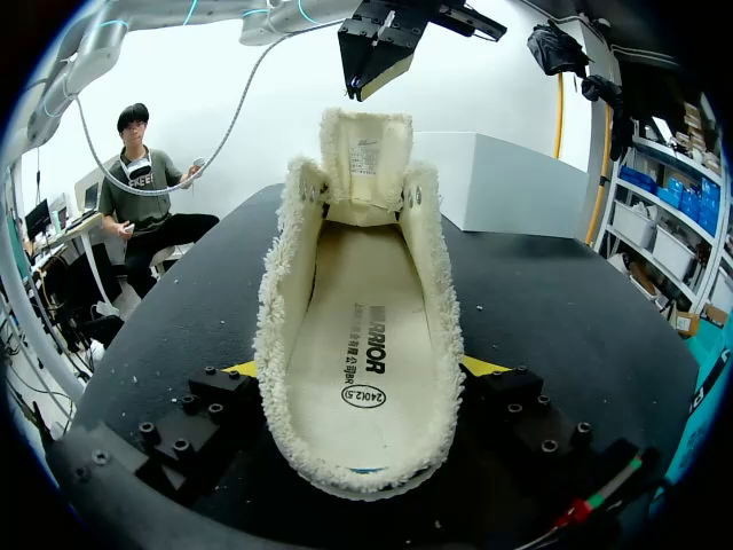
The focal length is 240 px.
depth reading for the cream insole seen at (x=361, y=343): 0.113 meters
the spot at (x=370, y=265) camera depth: 0.160 meters
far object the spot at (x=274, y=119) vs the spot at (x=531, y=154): the spot at (x=274, y=119)
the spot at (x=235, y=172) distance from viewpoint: 1.295 meters
